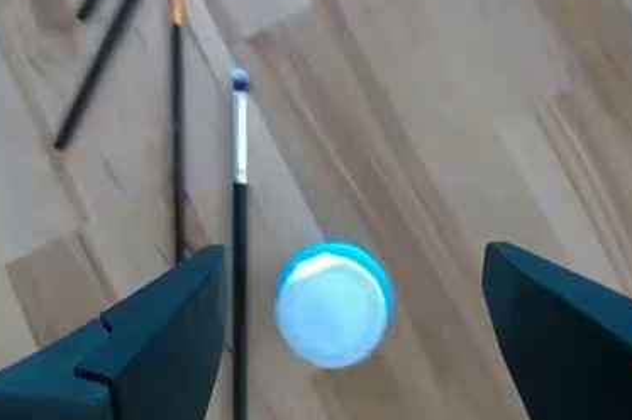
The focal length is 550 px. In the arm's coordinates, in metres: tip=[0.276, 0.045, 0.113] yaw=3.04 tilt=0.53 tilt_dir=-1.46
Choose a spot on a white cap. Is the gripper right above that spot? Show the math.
White cap: at (346, 287)
Going straight down, the gripper lands at: (372, 259)
Offset right in the picture ≈ -0.007 m
Offset up in the picture ≈ -0.008 m
Picture right, in the arm's axes = (cos(yaw), sin(yaw)) = (cos(3.04), sin(3.04)) = (-0.995, 0.101)
Picture up, in the arm's axes = (-sin(yaw), cos(yaw)) = (-0.101, -0.995)
Move = offset right * picture right + offset up * picture up = -0.007 * (-0.995, 0.101) + (-0.008) * (-0.101, -0.995) = (0.008, 0.007) m
New position = tip + move = (0.276, 0.045) + (0.008, 0.007) = (0.284, 0.052) m
Length of the move = sqrt(0.008^2 + 0.007^2) = 0.011 m
Lined up (within 0.02 m)? 0.011 < 0.02, so yes
